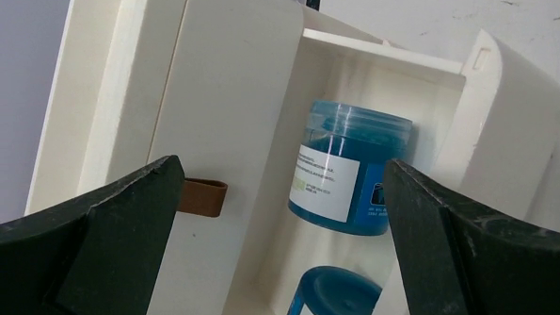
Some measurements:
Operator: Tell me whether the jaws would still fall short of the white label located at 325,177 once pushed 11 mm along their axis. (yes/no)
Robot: yes
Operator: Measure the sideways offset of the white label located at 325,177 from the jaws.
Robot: Maybe 22 mm right.
